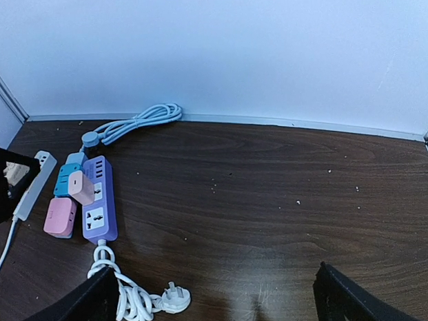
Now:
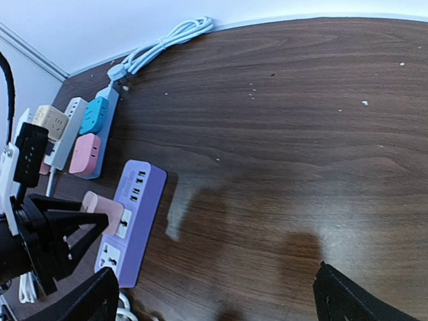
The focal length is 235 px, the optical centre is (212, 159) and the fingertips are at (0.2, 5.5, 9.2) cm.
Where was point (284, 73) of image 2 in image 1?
[240, 173]
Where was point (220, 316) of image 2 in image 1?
out of view
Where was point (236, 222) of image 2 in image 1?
[200, 287]
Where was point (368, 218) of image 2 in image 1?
[297, 282]
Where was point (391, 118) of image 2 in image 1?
[316, 213]
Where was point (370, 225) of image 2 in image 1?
[298, 287]
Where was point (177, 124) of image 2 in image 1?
[149, 204]
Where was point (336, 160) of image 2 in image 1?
[275, 244]
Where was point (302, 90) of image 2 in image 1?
[252, 190]
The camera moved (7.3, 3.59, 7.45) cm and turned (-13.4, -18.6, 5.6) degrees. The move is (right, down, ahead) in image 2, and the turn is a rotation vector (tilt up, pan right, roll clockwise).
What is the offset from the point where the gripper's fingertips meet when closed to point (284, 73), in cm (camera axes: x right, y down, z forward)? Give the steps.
Same point in image 1: (240, 173)
Lens distortion: too large to triangulate
Depth by eye ≈ 27.5 cm
Right of the camera ≈ 9.2 cm
Down from the camera ≈ -10.9 cm
Offset = (right, down, depth) − fingertips = (9.2, -10.9, 27.5) − (0.2, 5.5, 9.2) = (9.0, -16.4, 18.3) cm
Is that point where the fingertips would close? no
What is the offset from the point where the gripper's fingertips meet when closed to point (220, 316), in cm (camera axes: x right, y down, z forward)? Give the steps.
Same point in image 1: out of view, so can't triangulate
Depth by eye ≈ 19.9 cm
Right of the camera ≈ 0.8 cm
Down from the camera ≈ 15.9 cm
Offset = (right, down, depth) − fingertips = (0.8, 15.9, 19.9) − (0.2, 5.5, 9.2) = (0.6, 10.4, 10.7) cm
Is that point where the fingertips would close? no
